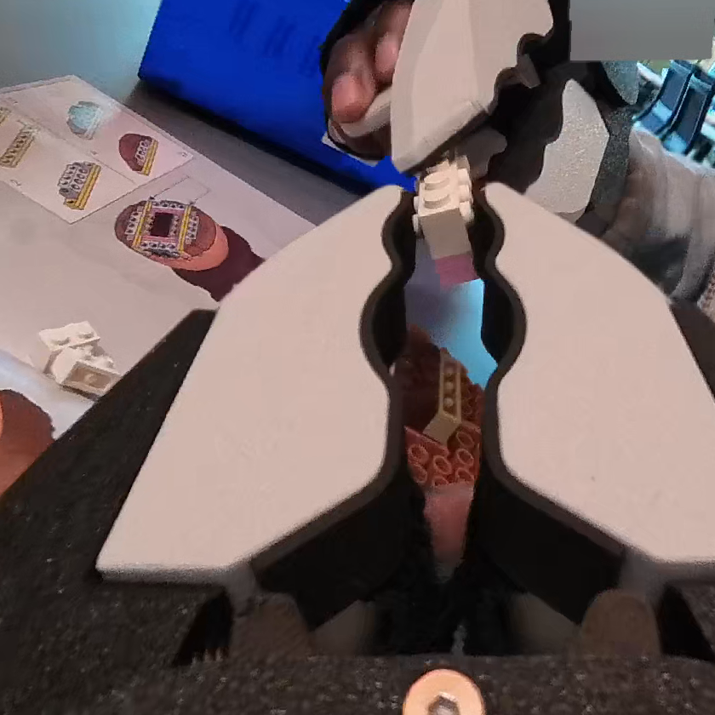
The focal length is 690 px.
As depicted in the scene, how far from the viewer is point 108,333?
259 mm

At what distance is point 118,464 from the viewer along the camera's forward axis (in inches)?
3.18

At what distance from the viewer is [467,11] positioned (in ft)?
0.468

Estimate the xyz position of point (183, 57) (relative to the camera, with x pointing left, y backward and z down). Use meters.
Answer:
(0.102, -0.397, -0.181)

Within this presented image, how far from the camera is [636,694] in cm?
5.4

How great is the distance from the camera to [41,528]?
76 mm

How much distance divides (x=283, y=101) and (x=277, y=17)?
5.2cm

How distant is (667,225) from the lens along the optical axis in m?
0.330

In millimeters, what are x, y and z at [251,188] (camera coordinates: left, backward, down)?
(59, -392, -101)

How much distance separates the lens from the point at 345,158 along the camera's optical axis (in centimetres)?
44.6

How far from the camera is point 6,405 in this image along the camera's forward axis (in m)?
0.207

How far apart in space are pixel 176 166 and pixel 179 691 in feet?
1.136

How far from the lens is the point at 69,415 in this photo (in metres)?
0.217

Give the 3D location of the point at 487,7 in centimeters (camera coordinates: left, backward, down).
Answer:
(-3.1, -14.9, -8.4)
